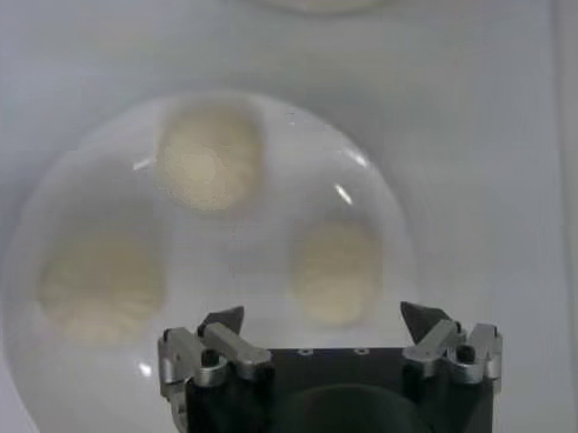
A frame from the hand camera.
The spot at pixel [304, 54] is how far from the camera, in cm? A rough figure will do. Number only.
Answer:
36
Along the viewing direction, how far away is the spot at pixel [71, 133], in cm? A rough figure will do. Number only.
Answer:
31
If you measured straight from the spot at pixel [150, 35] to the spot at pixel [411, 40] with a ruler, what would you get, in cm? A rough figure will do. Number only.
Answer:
25
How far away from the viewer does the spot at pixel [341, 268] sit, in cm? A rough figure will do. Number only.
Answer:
34
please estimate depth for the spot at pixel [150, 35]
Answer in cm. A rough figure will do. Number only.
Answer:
33
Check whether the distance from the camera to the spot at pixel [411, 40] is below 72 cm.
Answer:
Yes
